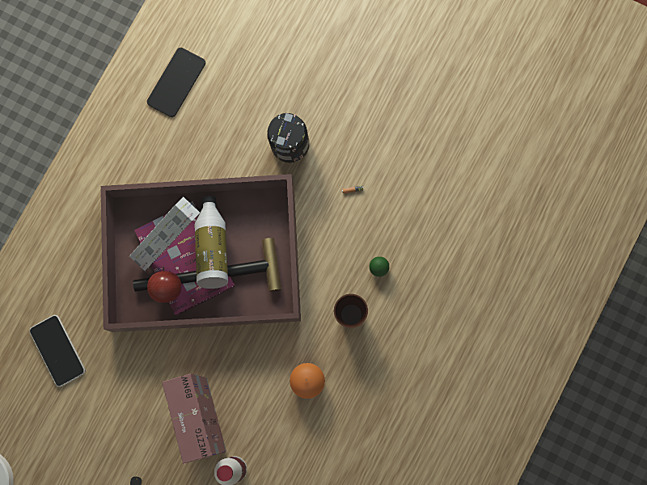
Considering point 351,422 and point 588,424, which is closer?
point 351,422

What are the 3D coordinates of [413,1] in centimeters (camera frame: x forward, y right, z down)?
(229.5, 19.9, -53.2)

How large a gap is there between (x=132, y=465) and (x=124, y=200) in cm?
55.8

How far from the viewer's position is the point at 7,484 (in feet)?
6.965

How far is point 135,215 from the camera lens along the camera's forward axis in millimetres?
2236

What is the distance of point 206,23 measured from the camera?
2.305 metres

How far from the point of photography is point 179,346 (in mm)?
2189

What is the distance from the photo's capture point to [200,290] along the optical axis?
86.06 inches

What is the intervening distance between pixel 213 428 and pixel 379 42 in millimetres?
902

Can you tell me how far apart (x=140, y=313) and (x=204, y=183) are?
30.8 cm

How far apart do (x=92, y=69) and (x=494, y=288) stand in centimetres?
164.2

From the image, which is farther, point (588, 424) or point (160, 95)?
point (588, 424)

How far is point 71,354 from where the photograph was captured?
218.7cm

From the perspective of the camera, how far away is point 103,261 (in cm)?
214.9

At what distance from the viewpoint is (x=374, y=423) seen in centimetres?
214.7

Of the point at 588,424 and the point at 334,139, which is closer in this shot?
the point at 334,139

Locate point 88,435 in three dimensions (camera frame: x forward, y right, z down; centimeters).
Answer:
(216.6, -48.8, 40.1)
